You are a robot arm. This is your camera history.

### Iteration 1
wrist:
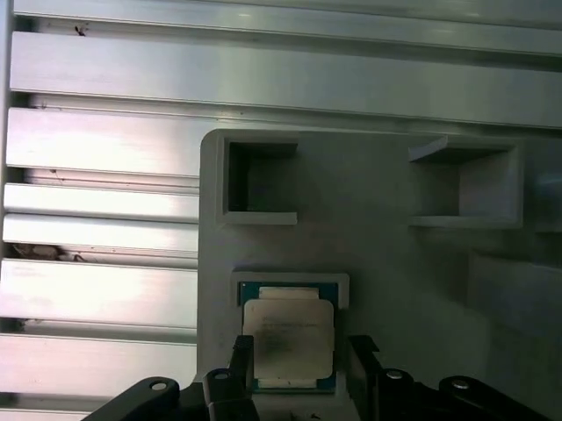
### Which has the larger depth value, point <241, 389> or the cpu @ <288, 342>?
The cpu @ <288, 342>.

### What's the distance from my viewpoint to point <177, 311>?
0.183 m.


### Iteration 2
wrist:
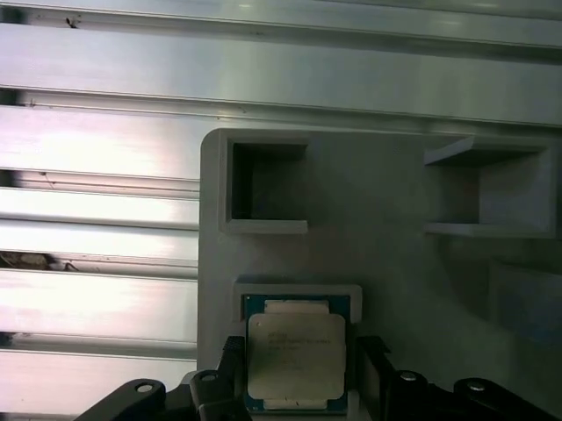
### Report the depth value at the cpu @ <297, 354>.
0.151 m.

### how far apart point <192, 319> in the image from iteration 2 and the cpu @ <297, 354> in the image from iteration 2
0.054 m.

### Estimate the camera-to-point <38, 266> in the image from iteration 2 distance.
0.171 m.

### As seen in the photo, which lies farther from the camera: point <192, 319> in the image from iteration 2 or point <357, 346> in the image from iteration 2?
Point <192, 319> in the image from iteration 2.

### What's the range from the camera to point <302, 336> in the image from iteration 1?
0.164 m.

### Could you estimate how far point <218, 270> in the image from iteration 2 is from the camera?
0.164 m.

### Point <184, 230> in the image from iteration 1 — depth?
0.183 m.

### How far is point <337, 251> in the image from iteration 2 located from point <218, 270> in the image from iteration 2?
0.056 m.

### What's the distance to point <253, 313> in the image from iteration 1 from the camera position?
0.164 m.

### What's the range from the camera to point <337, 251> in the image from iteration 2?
0.166 m.

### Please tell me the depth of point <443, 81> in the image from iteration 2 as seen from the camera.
0.173 m.

